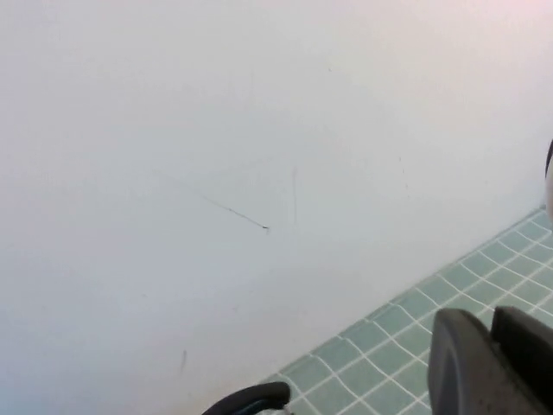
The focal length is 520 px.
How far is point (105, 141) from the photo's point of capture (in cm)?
38.6

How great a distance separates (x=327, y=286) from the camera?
2.010 feet

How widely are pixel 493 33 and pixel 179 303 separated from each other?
46.4 cm

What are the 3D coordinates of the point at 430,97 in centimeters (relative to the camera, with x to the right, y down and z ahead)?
(17.5, -13.0, 58.4)

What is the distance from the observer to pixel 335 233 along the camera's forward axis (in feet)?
1.907

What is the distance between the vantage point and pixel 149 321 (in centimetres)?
48.1

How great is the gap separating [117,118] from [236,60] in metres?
0.107

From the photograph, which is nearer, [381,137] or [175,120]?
[175,120]

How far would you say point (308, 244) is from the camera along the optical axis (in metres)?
0.562

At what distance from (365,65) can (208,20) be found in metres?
0.177

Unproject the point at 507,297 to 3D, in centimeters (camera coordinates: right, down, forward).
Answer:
(31.6, 11.3, 71.0)

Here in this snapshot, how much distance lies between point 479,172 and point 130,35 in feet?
1.694

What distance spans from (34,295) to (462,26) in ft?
1.630

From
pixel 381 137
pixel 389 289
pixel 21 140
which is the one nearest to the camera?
pixel 21 140

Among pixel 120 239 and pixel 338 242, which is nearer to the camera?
pixel 120 239

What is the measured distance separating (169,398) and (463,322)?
48.9 cm

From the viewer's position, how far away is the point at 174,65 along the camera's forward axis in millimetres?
393

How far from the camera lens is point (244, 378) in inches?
23.28

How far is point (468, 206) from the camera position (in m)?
0.732

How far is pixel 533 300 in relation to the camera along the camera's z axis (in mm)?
705

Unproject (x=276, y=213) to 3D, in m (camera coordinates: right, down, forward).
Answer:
(0.003, -0.001, 0.515)

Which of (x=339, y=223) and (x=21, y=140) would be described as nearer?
(x=21, y=140)

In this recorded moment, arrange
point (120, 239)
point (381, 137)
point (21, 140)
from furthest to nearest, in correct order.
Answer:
point (381, 137), point (120, 239), point (21, 140)
